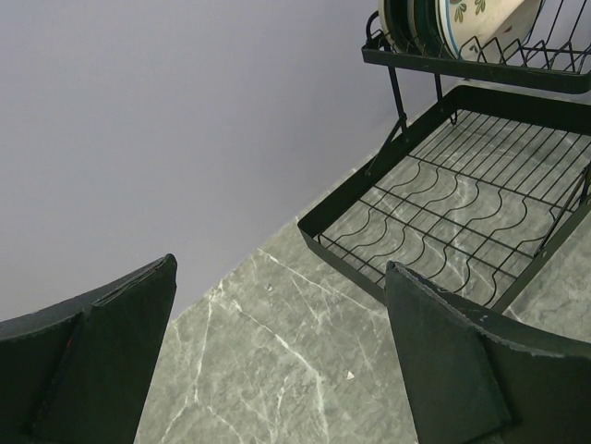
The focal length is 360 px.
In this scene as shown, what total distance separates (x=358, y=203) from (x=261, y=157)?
0.179m

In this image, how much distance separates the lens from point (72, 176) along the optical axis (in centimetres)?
45.1

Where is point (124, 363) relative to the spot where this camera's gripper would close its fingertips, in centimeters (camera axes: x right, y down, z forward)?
(-4.4, 2.3, -4.4)

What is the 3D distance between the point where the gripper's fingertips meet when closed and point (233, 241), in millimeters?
491

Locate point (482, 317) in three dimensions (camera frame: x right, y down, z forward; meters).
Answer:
(0.046, 0.023, 0.088)

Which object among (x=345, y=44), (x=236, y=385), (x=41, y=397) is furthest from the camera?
(x=345, y=44)

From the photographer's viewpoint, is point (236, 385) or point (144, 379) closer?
point (144, 379)

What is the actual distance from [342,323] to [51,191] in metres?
0.413

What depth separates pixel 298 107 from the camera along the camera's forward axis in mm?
587

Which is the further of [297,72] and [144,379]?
[297,72]

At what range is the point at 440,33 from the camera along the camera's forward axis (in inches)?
14.97

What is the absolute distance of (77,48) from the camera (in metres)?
0.398

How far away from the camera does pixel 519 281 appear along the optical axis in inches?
15.47

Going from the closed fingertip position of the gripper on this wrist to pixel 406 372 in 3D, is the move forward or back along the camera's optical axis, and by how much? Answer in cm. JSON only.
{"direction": "back", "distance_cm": 2.9}

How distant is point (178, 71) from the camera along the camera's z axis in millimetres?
466

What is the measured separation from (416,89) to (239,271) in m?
0.494

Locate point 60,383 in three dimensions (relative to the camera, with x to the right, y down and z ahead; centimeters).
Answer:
(-5.0, 3.4, 7.7)

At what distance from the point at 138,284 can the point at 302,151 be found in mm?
536

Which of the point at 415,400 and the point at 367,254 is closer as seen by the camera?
the point at 415,400

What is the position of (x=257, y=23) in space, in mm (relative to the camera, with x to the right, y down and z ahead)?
(-51, -276, 494)

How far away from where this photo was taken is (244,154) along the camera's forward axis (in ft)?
1.866

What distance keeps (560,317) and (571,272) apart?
6.5 centimetres

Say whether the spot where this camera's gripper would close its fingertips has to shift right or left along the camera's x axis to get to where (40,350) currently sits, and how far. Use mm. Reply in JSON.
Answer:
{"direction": "left", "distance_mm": 45}

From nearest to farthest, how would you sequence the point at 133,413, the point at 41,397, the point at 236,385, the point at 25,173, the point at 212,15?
the point at 41,397, the point at 133,413, the point at 25,173, the point at 212,15, the point at 236,385

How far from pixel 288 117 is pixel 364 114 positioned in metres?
0.166

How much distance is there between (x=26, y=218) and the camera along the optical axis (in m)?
0.443

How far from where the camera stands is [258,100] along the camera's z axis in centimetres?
54.3
